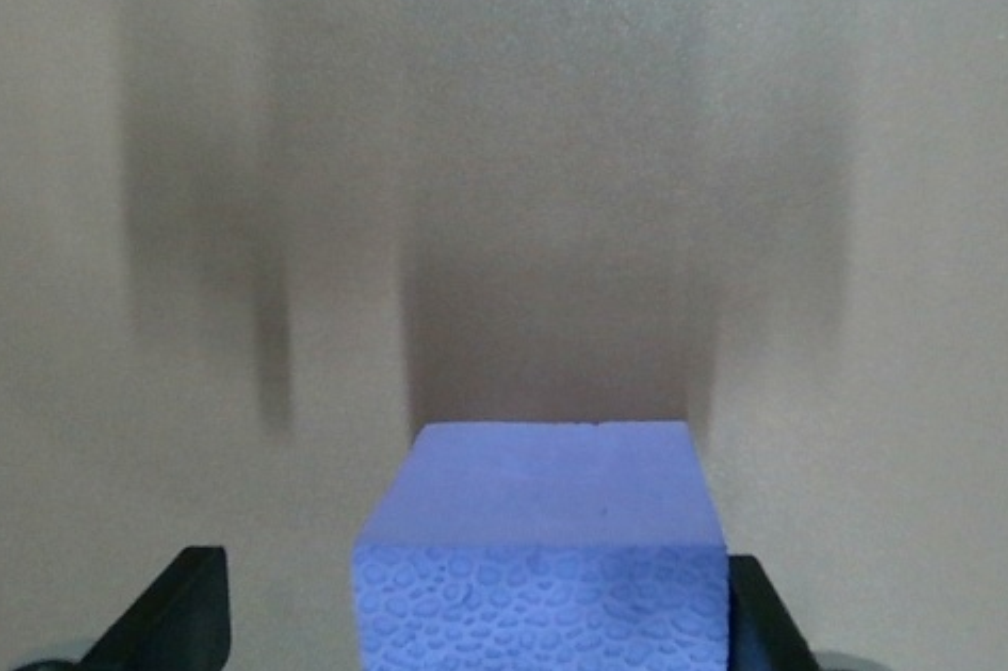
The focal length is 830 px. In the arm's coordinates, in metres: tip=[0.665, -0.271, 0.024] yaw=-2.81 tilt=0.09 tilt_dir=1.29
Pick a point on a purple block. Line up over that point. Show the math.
Purple block: pixel (540, 563)
Going straight down, the gripper lands at: (472, 596)
Error right in the image ≈ 0.015 m
Error up in the image ≈ 0.025 m
Image right, in the arm's axes = (cos(yaw), sin(yaw)) = (cos(-2.81), sin(-2.81)) = (-0.946, -0.326)
Image up, in the arm's axes = (-sin(yaw), cos(yaw)) = (0.326, -0.946)
Move = error right · image right + error up · image up = 0.015 · (-0.946, -0.326) + 0.025 · (0.326, -0.946) = (-0.006, -0.029) m
New position = tip + move = (0.665, -0.271) + (-0.006, -0.029) = (0.659, -0.300) m
Length of the move = √((-0.006)² + (-0.029)²) = 0.030 m
Lined up before the move (within 0.02 m)? 0.030 ≥ 0.02, so no
